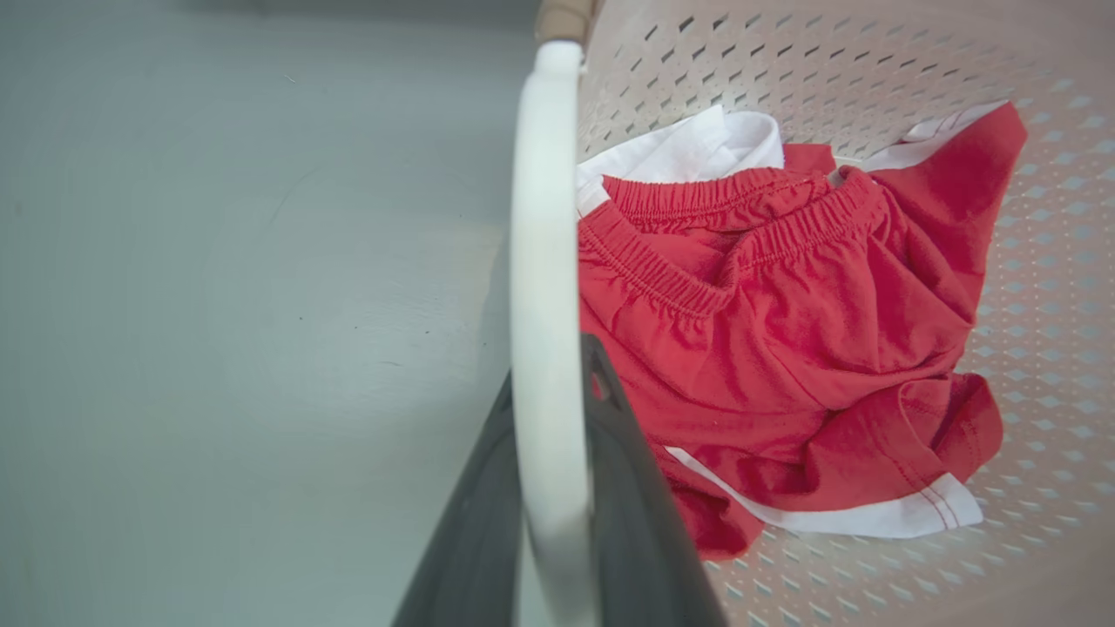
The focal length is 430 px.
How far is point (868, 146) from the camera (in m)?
0.225
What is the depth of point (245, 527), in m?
0.212
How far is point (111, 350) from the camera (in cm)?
19.9
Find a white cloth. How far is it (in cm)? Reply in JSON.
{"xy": [714, 144], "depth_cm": 19.7}
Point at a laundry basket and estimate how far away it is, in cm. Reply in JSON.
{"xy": [857, 68], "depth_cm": 17.3}
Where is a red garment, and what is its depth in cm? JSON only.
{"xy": [780, 286], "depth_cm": 18.6}
